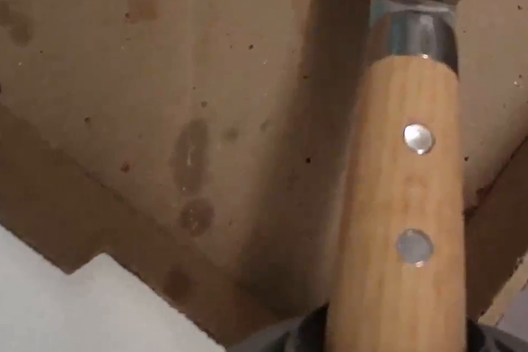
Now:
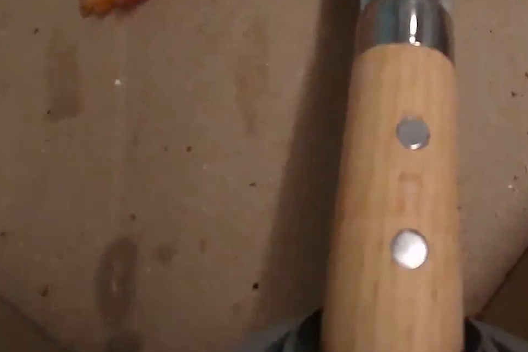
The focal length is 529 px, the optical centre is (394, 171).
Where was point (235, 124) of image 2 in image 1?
[289, 27]
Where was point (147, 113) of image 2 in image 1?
[215, 17]
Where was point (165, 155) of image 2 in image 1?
[231, 53]
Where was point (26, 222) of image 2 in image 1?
[110, 109]
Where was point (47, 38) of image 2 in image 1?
out of view
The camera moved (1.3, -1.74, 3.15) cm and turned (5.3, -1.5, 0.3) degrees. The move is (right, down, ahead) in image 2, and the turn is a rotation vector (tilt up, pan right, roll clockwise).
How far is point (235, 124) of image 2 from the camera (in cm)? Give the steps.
In image 1: (289, 27)
Lens distortion: small
With the camera's turn undone = (289, 27) rotated by (-5.3, 1.5, -0.3) degrees = (305, 79)
Parallax in x = 305 − 235 = 70 px
Pixels from centre = 305 − 394 = -89 px
Depth = (focal length × move right − pixels from centre × move ahead) / parallax = (529 × 1.3 − (-89) × 3.15) / 70 = (687.7 − (-280.35)) / 70 = 968.05 / 70 = 13.8 cm
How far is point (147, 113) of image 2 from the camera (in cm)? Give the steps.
In image 1: (215, 17)
Lens distortion: too large to triangulate
Estimated depth ≈ 13.6 cm
